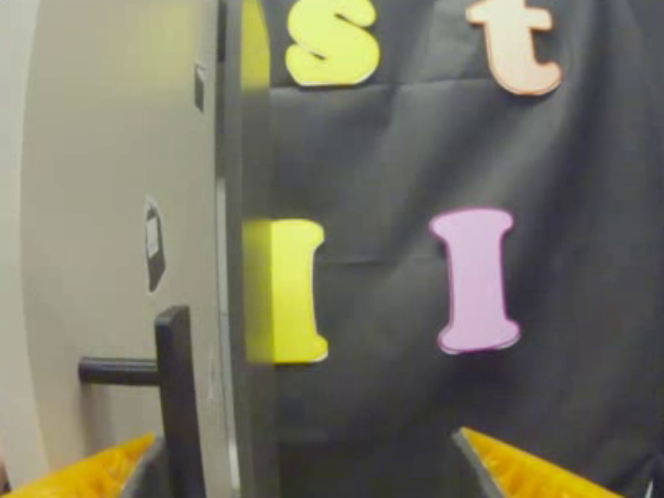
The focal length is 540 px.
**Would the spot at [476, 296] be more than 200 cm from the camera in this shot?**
No.

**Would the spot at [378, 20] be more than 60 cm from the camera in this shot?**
Yes.

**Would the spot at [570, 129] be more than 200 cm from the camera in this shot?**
No.

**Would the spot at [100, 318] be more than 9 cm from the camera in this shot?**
Yes.

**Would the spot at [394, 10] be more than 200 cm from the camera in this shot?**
No.

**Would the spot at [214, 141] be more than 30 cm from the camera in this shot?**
Yes.

